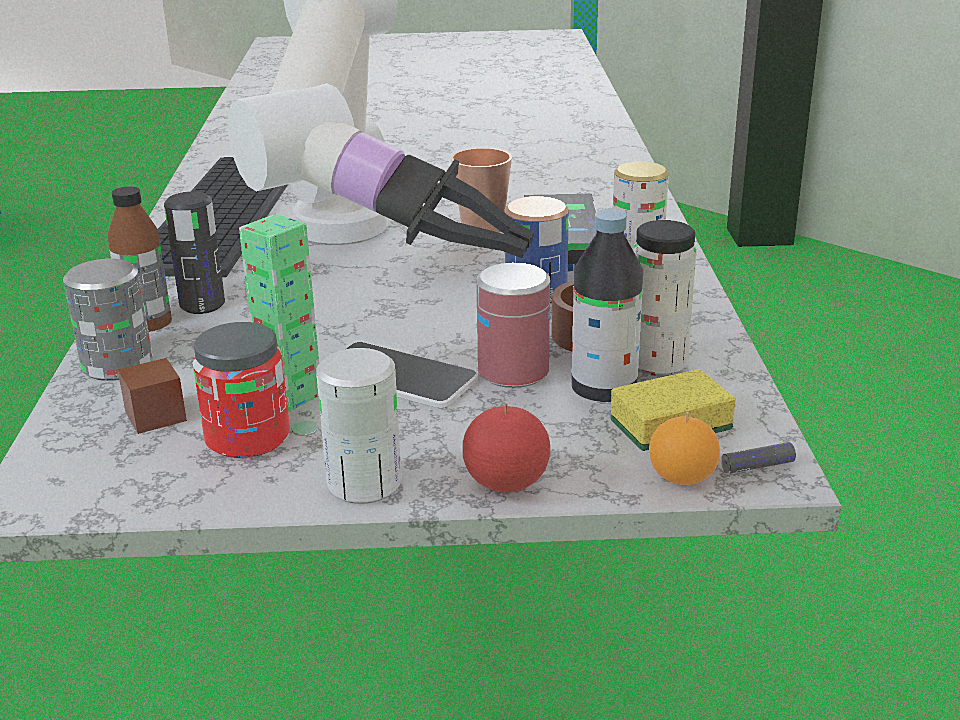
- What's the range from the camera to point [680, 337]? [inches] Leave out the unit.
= 46.1
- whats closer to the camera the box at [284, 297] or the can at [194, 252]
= box
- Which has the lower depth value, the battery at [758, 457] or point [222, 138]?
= battery at [758, 457]
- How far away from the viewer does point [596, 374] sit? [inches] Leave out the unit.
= 44.7
